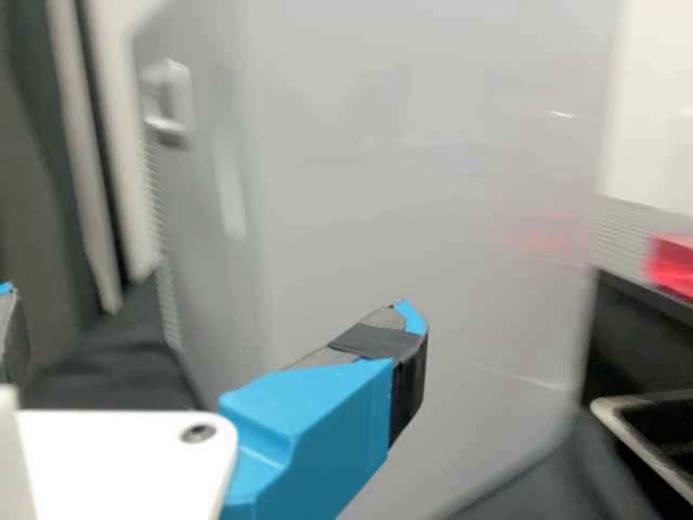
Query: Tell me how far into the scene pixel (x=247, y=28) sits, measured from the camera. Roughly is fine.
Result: Estimated at 218 mm.
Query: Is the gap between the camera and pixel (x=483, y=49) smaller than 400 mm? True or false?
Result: true
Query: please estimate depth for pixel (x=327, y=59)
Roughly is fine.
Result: Somewhere near 236 mm.
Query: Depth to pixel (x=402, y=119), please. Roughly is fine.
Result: 256 mm from the camera.
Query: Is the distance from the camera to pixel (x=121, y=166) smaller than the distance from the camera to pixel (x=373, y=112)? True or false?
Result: false
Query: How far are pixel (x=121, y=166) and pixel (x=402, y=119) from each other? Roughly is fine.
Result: Somewhere around 1652 mm.
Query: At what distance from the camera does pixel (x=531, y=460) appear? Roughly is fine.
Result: Somewhere near 377 mm.
